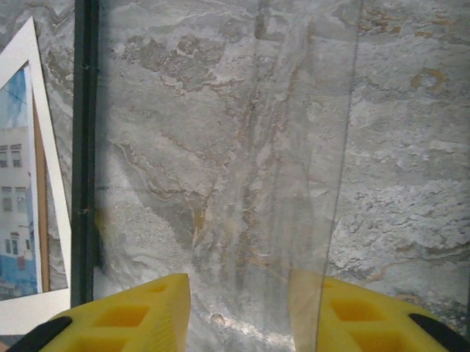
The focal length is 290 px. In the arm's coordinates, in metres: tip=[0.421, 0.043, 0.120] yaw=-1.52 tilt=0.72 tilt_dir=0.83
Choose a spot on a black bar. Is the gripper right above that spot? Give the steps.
Black bar: at (85, 66)
Going straight down, the gripper lands at: (321, 238)
Error right in the image: about -0.219 m
Error up in the image: about 0.154 m
Image right, in the arm's axes = (cos(yaw), sin(yaw)) = (cos(-1.52), sin(-1.52)) = (0.051, -0.999)
Image up, in the arm's axes = (-sin(yaw), cos(yaw)) = (0.999, 0.051)
Move = error right * image right + error up * image up = -0.219 * (0.051, -0.999) + 0.154 * (0.999, 0.051) = (0.143, 0.227) m
Goal = tip + move = (0.421, 0.043) + (0.143, 0.227) = (0.564, 0.270) m
Length of the move = sqrt(0.143^2 + 0.227^2) = 0.268 m
Lined up (within 0.02 m)? 0.268 >= 0.02, so no
